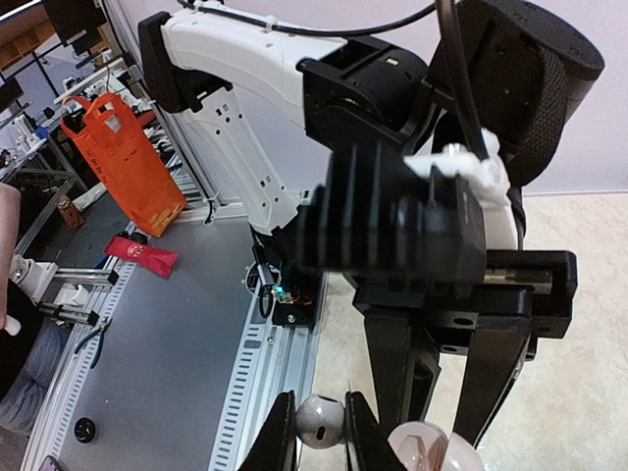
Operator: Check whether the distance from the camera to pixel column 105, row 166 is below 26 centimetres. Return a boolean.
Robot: false
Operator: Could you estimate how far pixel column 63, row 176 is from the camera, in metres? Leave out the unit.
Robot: 2.628
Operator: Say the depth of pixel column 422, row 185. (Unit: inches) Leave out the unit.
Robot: 2.4
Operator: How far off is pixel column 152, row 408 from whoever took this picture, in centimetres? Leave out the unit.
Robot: 45.4
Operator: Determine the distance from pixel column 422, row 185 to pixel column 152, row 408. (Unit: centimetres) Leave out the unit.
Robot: 57.0
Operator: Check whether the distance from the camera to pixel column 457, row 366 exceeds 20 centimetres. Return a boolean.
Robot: true
